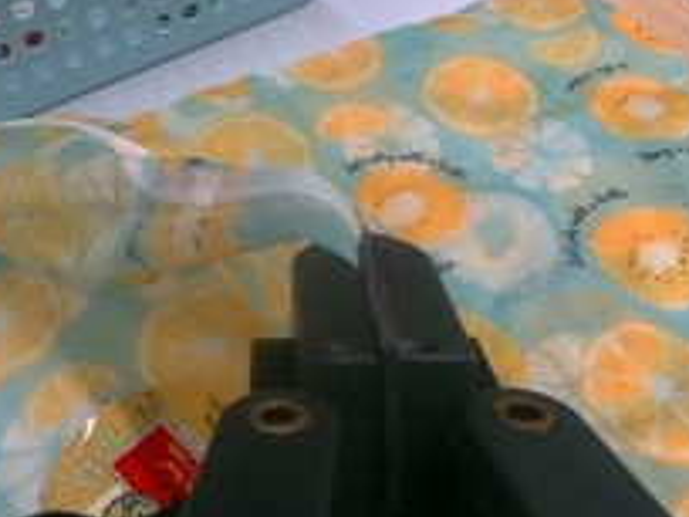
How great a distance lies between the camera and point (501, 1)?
1.228ft

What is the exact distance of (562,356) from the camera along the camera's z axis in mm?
253

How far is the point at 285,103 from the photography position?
1.072ft

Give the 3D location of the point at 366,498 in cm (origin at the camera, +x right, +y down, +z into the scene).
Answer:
(0.2, 2.7, 8.3)

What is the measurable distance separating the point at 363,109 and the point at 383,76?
2.3 centimetres

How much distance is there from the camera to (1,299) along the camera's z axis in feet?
0.859

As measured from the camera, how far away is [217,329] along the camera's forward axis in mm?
232

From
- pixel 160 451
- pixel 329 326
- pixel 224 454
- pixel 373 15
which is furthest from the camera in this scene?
pixel 373 15

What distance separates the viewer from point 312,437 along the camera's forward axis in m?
0.070

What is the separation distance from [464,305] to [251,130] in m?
0.120

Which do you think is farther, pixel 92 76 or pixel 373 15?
pixel 373 15

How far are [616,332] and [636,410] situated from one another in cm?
2.9

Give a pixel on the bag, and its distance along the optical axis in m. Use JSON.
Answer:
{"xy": [626, 272], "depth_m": 0.275}

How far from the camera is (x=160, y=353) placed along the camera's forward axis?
0.781 feet

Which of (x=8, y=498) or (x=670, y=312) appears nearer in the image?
(x=8, y=498)

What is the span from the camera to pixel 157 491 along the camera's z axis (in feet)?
0.651

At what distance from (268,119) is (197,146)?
34 mm

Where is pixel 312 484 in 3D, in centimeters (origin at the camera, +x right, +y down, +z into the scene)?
(-0.3, 1.9, 6.3)
